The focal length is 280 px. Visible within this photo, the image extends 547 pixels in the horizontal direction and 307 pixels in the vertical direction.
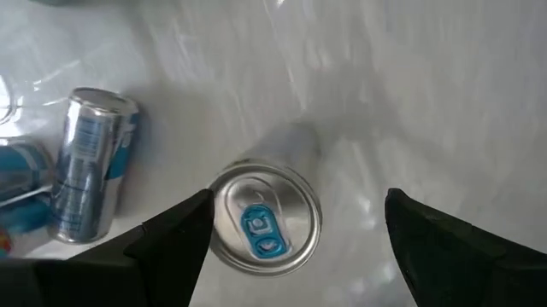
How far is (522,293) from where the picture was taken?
0.170ft

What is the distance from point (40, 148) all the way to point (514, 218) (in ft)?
1.494

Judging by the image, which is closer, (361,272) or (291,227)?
(291,227)

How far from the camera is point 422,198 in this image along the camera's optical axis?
0.780ft

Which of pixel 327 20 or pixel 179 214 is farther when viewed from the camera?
pixel 327 20

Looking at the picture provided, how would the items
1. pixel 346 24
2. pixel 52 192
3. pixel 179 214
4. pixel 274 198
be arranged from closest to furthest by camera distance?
1. pixel 179 214
2. pixel 274 198
3. pixel 346 24
4. pixel 52 192

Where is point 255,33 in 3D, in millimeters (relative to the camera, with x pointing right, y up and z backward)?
(-16, 100, -225)

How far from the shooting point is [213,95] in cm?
24.3

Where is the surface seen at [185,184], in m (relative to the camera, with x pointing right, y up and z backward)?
(-0.088, -0.028, -0.270)

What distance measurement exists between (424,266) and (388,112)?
16.6 cm

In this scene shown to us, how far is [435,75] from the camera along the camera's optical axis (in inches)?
8.33

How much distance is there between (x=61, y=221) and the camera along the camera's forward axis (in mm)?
247

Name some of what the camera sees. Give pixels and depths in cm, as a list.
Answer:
- blue soda can [265,221]: 12.8 cm

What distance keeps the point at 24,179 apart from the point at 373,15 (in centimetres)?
34.7

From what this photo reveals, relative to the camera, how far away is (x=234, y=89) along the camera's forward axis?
0.239 m

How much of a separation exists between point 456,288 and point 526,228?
0.234 meters

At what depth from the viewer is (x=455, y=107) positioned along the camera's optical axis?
21.5 cm

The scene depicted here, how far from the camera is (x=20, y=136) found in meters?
0.287
